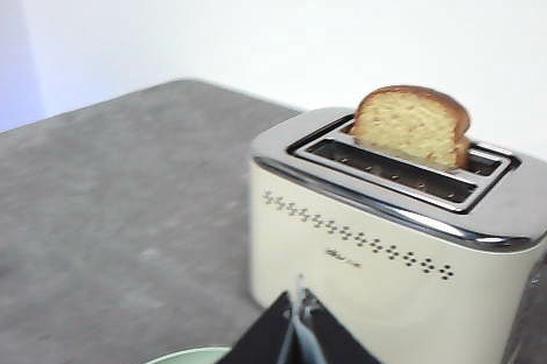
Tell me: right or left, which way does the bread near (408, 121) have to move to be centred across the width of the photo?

left

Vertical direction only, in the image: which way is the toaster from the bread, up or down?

down

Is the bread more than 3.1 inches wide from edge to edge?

no

